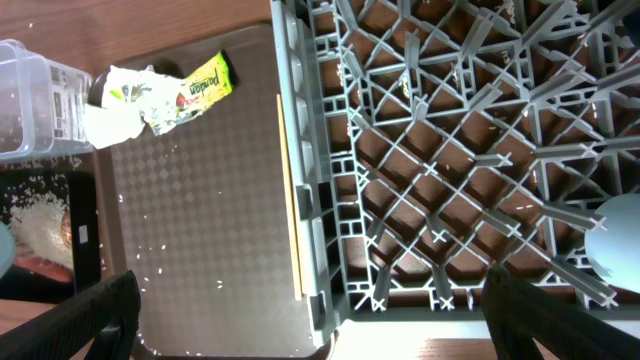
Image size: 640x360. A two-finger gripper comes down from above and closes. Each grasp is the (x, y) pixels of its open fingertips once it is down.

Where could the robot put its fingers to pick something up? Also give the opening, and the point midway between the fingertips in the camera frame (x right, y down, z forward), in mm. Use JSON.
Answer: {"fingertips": [[395, 75], [427, 24]], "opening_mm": 49, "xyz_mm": [81, -110, 278]}

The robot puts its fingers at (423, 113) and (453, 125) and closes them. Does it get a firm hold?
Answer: No

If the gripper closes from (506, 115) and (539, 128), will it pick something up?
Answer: No

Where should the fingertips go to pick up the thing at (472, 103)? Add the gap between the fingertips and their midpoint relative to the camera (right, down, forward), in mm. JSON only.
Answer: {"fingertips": [[447, 98], [518, 98]], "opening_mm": 58, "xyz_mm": [145, -70, 283]}

